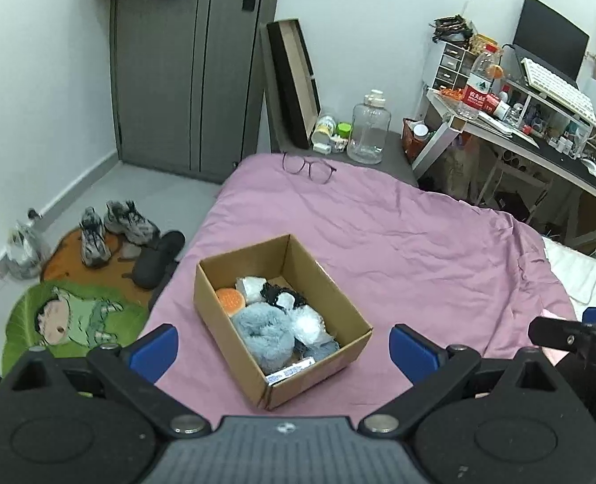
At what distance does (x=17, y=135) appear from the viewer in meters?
0.857

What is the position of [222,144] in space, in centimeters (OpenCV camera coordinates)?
(-34.8, -45.5, 145.8)

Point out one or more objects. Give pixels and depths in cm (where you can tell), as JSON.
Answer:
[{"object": "orange round plush", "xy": [230, 299]}, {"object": "cluttered desk", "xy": [555, 129], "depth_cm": 95.5}, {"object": "pink bed sheet", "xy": [421, 254], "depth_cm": 66.6}, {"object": "cardboard box", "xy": [324, 364], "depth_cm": 36.5}, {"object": "fluffy blue-grey plush", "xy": [263, 329], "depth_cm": 40.8}, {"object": "grey door", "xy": [191, 64], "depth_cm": 123.1}]

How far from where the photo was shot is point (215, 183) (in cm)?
158.3

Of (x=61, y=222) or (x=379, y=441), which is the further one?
(x=61, y=222)

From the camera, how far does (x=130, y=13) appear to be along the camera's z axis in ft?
3.561

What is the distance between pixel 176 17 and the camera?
1094mm

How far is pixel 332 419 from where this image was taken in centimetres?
6.1

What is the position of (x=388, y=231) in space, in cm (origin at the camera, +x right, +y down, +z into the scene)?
(19.8, -2.3, 70.7)

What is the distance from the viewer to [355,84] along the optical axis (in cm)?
118.7

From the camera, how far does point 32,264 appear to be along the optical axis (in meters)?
0.917

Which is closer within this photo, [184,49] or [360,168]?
[360,168]

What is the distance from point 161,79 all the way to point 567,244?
79.76 inches

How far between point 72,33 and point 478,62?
1.474 metres

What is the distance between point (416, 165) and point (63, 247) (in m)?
1.355

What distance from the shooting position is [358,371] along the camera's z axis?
0.450 meters

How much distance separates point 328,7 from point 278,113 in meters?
0.528

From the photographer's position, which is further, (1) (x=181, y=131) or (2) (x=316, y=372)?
(1) (x=181, y=131)
